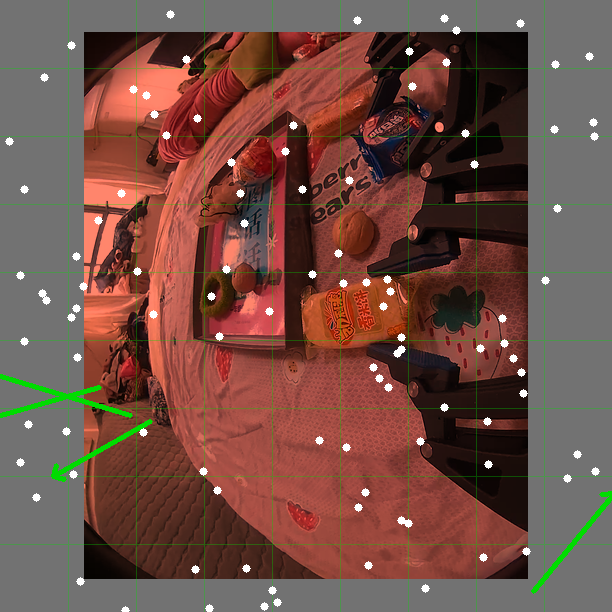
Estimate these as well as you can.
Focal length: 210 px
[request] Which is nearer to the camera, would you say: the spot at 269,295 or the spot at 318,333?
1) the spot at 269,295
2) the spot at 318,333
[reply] 2
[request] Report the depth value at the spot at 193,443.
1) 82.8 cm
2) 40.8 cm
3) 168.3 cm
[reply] 2
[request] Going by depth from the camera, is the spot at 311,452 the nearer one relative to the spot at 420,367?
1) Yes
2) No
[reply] 2
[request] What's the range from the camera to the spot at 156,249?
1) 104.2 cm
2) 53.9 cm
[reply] 1
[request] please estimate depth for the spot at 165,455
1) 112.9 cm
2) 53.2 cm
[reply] 2
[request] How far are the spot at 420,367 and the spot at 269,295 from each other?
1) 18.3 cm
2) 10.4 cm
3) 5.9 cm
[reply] 1
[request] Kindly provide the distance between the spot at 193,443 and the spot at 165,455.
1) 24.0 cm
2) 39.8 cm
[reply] 2
